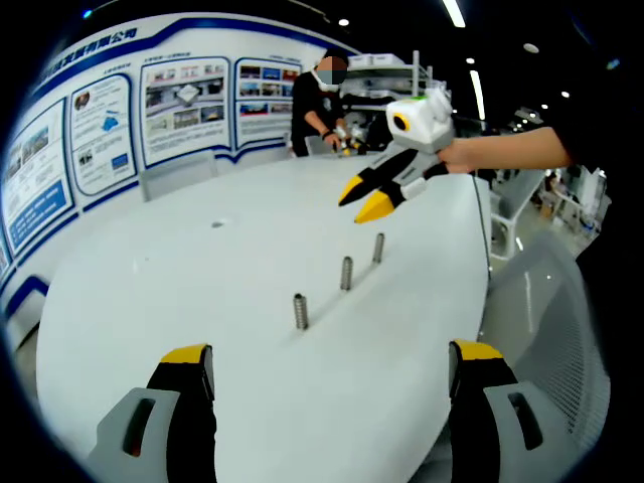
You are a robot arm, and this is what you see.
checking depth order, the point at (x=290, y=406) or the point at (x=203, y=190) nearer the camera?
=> point at (x=290, y=406)
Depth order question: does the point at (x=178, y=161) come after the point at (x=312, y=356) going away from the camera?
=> Yep.
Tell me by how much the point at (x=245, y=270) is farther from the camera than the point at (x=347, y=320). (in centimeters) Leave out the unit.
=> 8.3
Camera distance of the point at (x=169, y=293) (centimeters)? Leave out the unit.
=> 29.4
